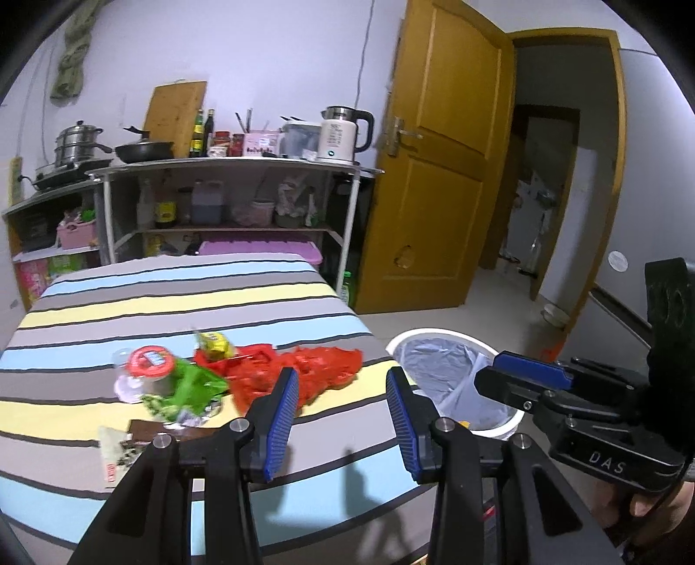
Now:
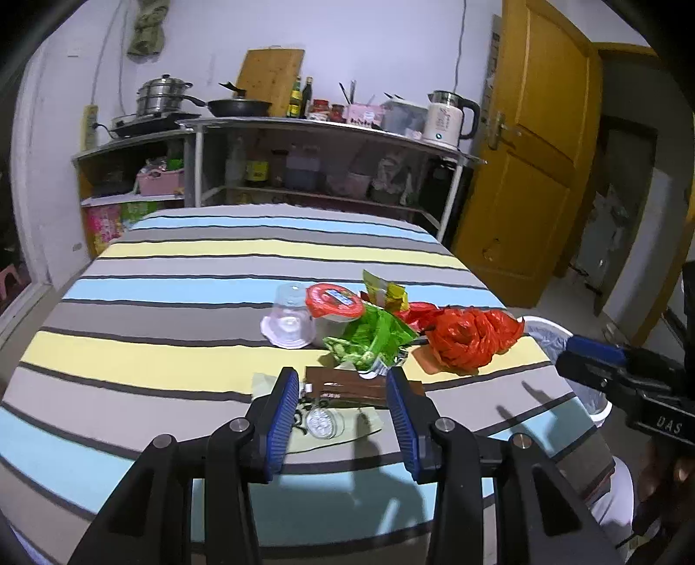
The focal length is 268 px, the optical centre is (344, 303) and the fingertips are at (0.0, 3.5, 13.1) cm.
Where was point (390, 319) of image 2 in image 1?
[196, 373]
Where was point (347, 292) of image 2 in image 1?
[164, 351]
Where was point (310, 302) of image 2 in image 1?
[130, 366]
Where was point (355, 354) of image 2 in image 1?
[166, 407]
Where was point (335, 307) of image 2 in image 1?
[146, 369]
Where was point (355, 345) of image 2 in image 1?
[167, 399]
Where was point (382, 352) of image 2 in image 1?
[187, 405]
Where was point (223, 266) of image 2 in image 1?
[99, 330]
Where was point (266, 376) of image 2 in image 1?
[107, 428]
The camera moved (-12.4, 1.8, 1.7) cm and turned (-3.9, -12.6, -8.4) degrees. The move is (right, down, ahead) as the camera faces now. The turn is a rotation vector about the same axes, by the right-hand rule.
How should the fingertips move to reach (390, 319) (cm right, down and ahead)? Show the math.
Match in image 1: (196, 373)
Lens distortion: too large to triangulate
Estimated depth ≈ 20.8 cm
Right of the camera = (x − centre x) × depth ÷ focal length = (390 − 344) × 20.8 ÷ 268 = 3.6 cm
Down from the camera = (y − centre y) × depth ÷ focal length = (319 − 303) × 20.8 ÷ 268 = 1.2 cm
Offset = (right, down, depth) − fingertips = (3.6, 1.2, 20.8) − (0.0, 3.5, 13.1) = (3.6, -2.3, 7.7) cm
Between the fingers? no
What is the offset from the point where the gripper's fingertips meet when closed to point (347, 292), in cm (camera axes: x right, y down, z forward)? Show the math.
Match in image 1: (164, 351)
Lens distortion: too large to triangulate
Estimated depth ≈ 22.0 cm
Right of the camera = (x − centre x) × depth ÷ focal length = (347 − 344) × 22.0 ÷ 268 = 0.2 cm
Down from the camera = (y − centre y) × depth ÷ focal length = (292 − 303) × 22.0 ÷ 268 = -0.9 cm
Offset = (right, down, depth) − fingertips = (0.2, -0.9, 22.0) − (0.0, 3.5, 13.1) = (0.2, -4.4, 8.9) cm
Between the fingers? no
